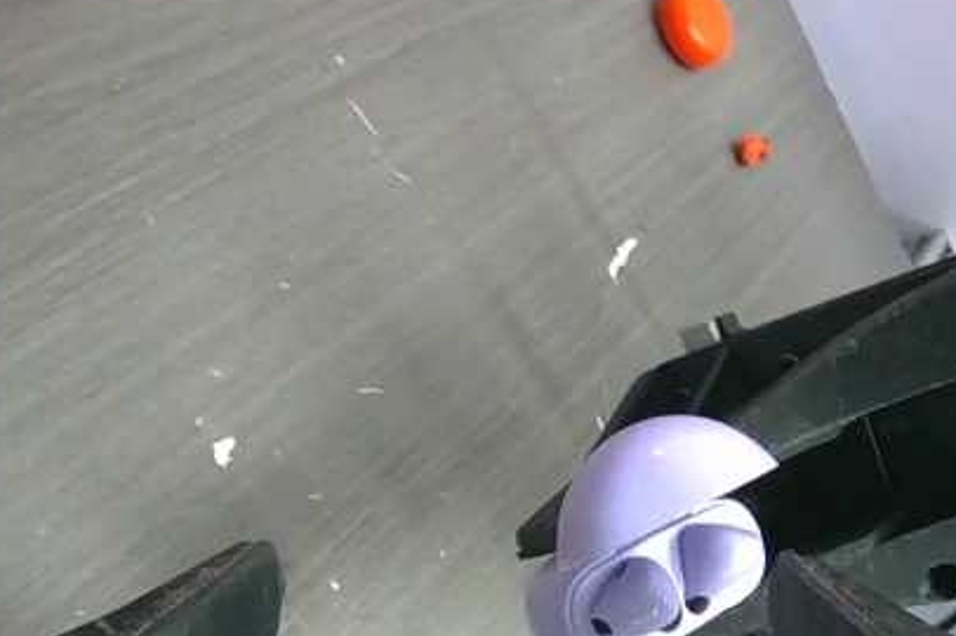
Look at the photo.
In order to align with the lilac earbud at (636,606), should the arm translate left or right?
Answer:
Right, no doubt.
